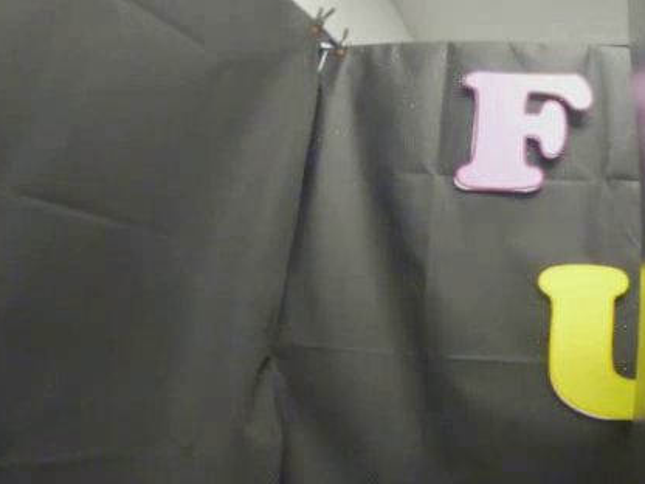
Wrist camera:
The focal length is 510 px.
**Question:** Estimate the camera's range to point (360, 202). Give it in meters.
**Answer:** Around 1.005 m.

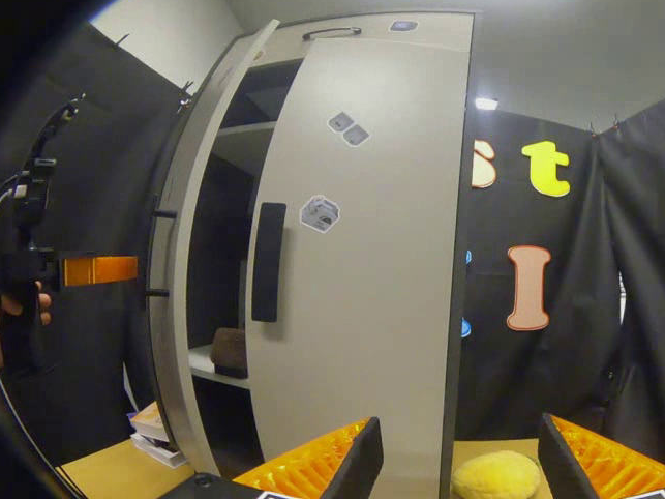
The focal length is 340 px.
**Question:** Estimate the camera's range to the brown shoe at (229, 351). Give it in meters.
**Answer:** Around 0.452 m.

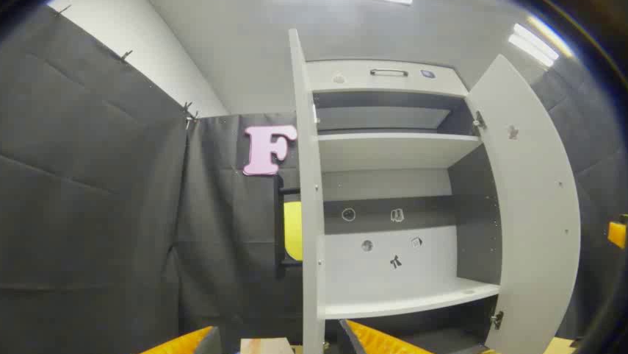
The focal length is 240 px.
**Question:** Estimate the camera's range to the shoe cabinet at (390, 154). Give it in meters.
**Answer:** Around 0.692 m.

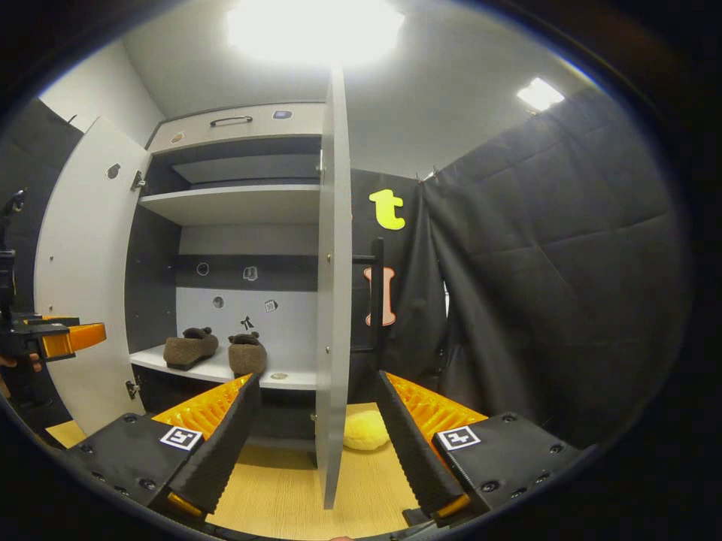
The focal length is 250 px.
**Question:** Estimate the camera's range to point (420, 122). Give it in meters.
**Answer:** Around 1.152 m.

